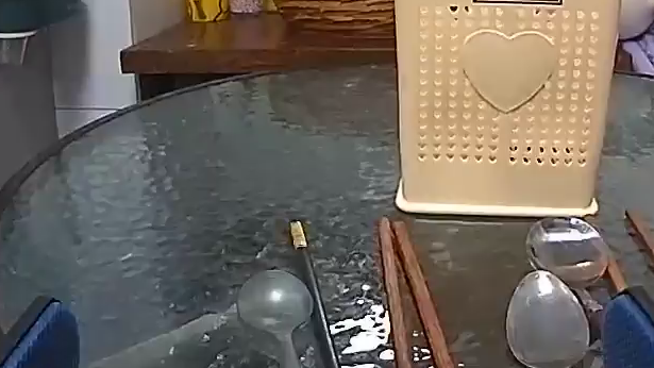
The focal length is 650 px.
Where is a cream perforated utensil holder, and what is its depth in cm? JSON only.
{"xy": [505, 53], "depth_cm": 37.8}
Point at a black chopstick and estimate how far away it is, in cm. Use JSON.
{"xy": [299, 236], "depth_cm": 38.2}
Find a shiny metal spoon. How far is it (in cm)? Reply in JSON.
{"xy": [547, 322], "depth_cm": 26.5}
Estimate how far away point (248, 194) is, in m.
0.456
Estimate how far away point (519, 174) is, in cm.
40.2
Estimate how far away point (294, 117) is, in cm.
63.5
